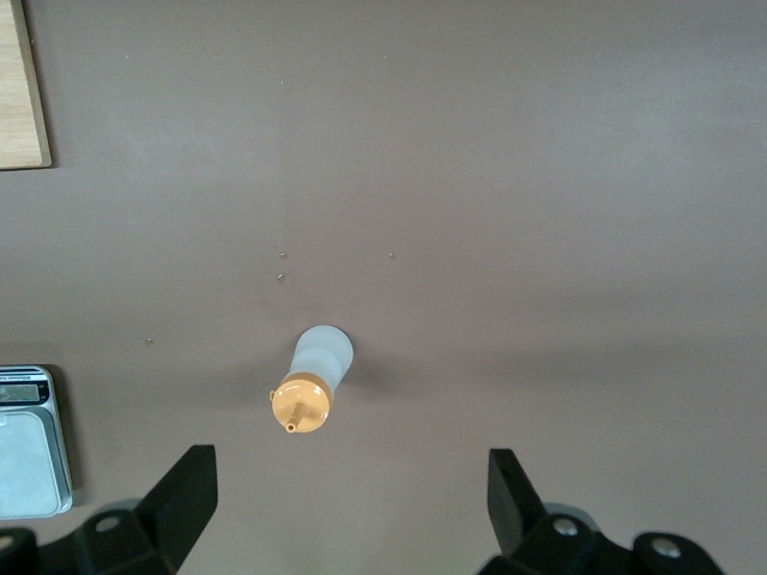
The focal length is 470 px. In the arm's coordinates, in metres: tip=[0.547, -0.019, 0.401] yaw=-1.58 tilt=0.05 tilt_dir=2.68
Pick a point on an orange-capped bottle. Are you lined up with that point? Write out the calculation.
Orange-capped bottle: at (309, 386)
Going straight down, the gripper lands at: (382, 283)
Offset right in the image ≈ -0.060 m
Offset up in the image ≈ -0.065 m
Image right, in the arm's axes = (cos(yaw), sin(yaw)) = (cos(-1.58), sin(-1.58)) = (-0.009, -1.000)
Image up, in the arm's axes = (-sin(yaw), cos(yaw)) = (1.000, -0.009)
Move = offset right * image right + offset up * image up = -0.060 * (-0.009, -1.000) + (-0.065) * (1.000, -0.009) = (-0.064, 0.061) m
New position = tip + move = (0.547, -0.019) + (-0.064, 0.061) = (0.483, 0.042) m
Distance to move = sqrt((-0.064)^2 + 0.061^2) = 0.088 m
Lined up (within 0.02 m)? 0.088 >= 0.02, so no
